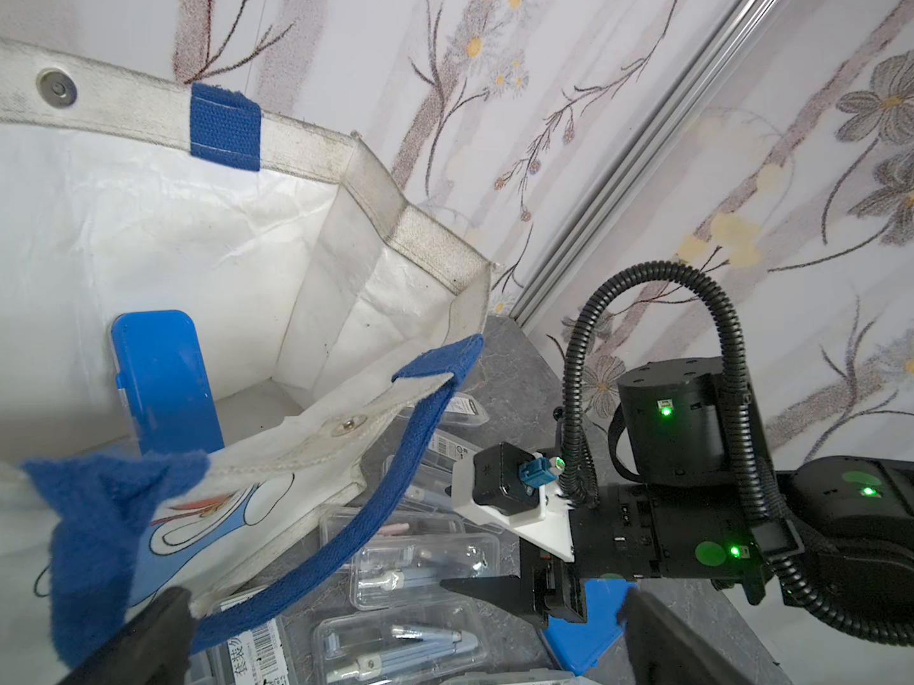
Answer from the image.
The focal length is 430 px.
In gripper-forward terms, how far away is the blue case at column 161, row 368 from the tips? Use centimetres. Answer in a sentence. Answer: In the pointing direction, the distance still to close between the jaws and the blue case at column 161, row 368 is 17.9 centimetres.
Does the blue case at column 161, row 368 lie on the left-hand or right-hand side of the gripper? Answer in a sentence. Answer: Relative to the end effector, the blue case at column 161, row 368 falls on the left.
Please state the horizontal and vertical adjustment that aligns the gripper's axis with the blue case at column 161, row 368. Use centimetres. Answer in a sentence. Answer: In the gripper's frame, pointing the fingers straight at the blue case at column 161, row 368 calls for a shift of 15.6 centimetres left and 3.6 centimetres down.
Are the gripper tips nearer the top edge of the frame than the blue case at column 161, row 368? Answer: No.
